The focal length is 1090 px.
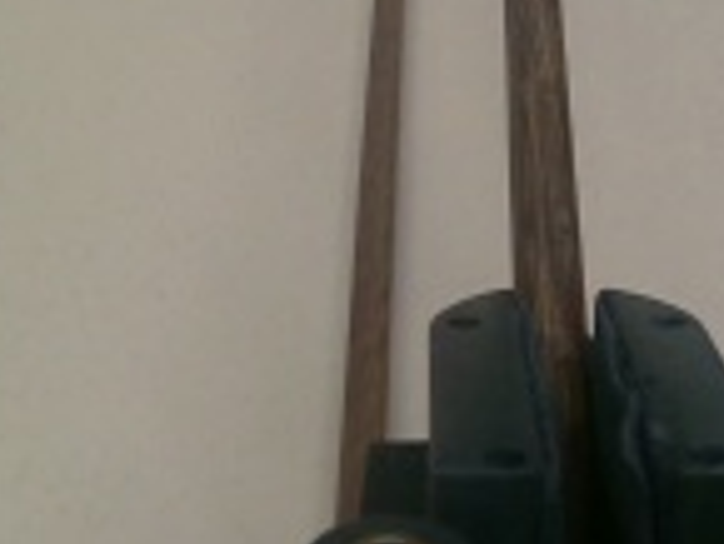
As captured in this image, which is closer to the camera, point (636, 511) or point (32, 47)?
point (636, 511)

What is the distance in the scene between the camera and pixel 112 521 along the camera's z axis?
17.3cm

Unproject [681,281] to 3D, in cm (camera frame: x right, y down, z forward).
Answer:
(5.7, 0.2, 19.0)

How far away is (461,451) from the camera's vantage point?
0.08m

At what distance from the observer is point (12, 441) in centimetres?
18.1

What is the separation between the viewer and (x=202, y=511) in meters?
0.17

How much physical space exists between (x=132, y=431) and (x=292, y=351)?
29 millimetres

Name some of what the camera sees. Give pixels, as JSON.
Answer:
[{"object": "held chopstick", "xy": [541, 92]}]

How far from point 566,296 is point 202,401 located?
0.09m

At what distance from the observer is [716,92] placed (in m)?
0.21

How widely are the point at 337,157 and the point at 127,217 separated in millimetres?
40

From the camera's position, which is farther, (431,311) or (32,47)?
(32,47)

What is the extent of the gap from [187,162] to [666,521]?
5.92 inches

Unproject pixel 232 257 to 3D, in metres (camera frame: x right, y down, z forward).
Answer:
(-0.023, -0.002, 0.198)

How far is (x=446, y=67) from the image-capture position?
220 millimetres

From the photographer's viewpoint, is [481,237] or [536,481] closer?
[536,481]

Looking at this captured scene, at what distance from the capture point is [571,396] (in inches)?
3.95

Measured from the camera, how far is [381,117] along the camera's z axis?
214 mm
